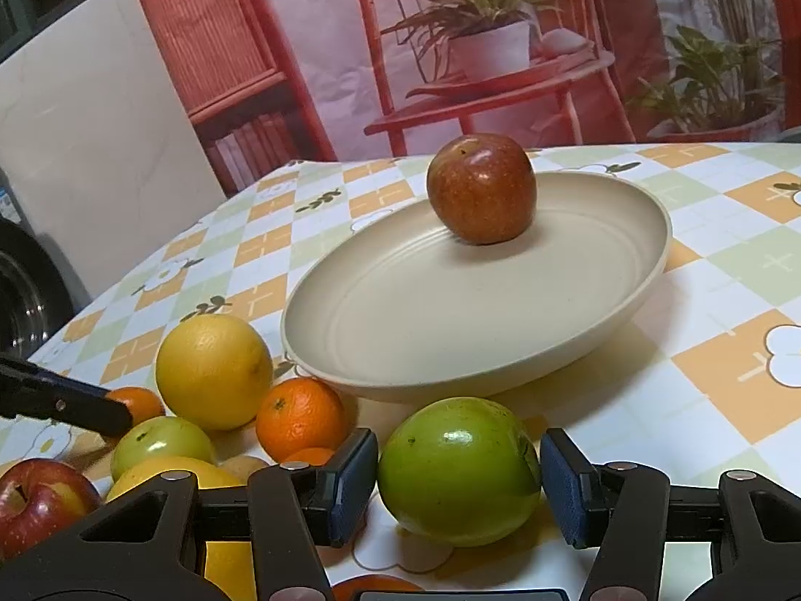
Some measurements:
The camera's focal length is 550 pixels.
### If a strip of tape covers one side edge of the picture far enough to hide the green apple at pixel (x=459, y=472) but not the red apple at pixel (x=36, y=504), which edge is it on: left or right?
A. left
B. right
B.

### If someone pokes the left side of the red apple at pixel (x=36, y=504) from the camera's perspective, does it slide closer or farther with respect to the green apple at pixel (x=459, y=472)?
A. farther
B. closer
B.

